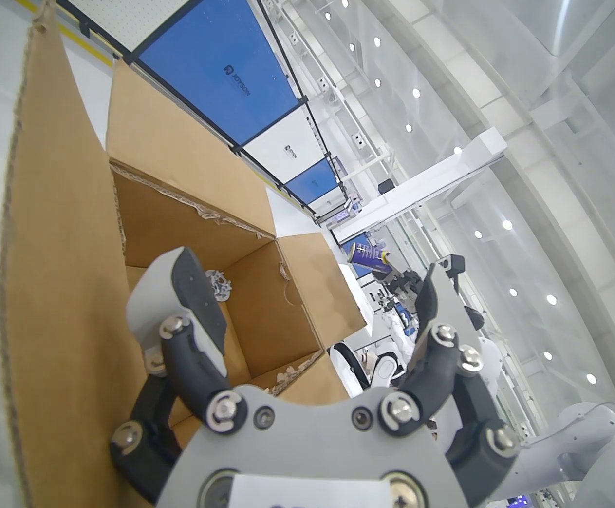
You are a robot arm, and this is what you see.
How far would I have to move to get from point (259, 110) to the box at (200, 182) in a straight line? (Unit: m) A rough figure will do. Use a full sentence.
The segment joining point (259, 110) and the box at (200, 182) has a length of 3.0 meters.
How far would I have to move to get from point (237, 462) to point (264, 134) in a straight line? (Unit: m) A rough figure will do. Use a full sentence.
The segment joining point (237, 462) and point (264, 134) has a length of 3.6 meters.
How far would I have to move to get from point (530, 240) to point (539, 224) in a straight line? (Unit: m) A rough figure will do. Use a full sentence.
The segment joining point (530, 240) and point (539, 224) has a length of 0.5 meters.
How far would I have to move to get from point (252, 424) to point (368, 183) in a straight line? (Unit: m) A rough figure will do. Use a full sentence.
The segment joining point (252, 424) and point (368, 183) has a length of 7.1 meters.
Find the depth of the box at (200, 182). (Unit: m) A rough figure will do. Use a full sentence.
The estimated depth of the box at (200, 182) from the camera is 0.3 meters.
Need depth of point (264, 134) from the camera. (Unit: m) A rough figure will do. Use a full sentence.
Point (264, 134) is at a depth of 3.2 meters.
